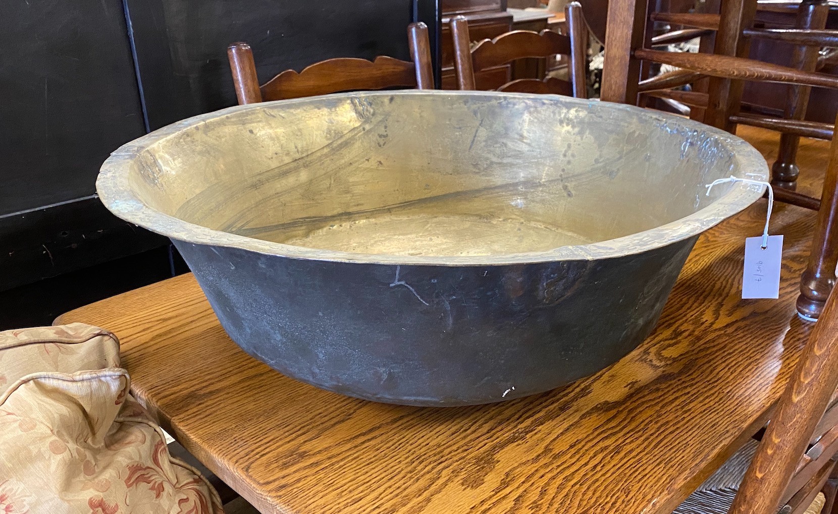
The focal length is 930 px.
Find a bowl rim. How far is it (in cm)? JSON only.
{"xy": [594, 250], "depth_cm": 76.5}
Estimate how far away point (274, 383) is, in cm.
99.6
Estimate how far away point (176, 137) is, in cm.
106.2
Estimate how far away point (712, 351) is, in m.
1.05
